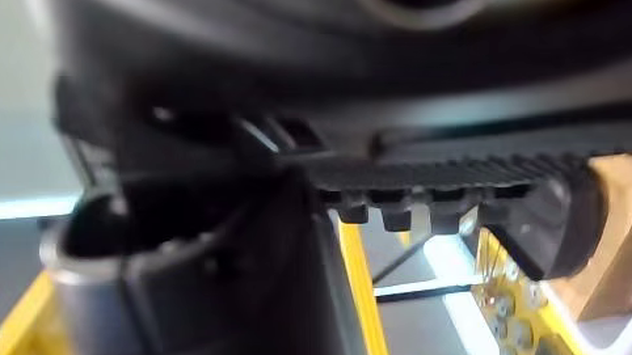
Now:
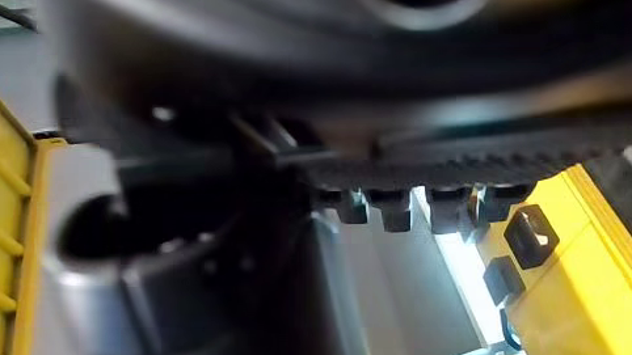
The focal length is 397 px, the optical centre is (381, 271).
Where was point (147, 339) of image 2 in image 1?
on the gripper
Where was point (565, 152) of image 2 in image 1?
on the gripper
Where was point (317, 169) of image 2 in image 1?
on the gripper
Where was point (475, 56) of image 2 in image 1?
on the gripper
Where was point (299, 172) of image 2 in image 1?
on the gripper
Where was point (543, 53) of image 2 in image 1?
on the gripper
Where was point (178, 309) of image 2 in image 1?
on the gripper
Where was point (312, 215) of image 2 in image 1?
on the gripper
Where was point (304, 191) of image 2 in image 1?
on the gripper
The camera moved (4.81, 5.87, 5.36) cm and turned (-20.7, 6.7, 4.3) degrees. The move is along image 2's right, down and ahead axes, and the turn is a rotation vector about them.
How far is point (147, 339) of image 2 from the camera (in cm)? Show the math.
Same point in image 1: it moves with the camera, so can't triangulate
Estimated depth ~ 5.0 cm
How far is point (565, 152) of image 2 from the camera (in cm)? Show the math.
Same point in image 1: it moves with the camera, so can't triangulate
Estimated depth ~ 6.2 cm
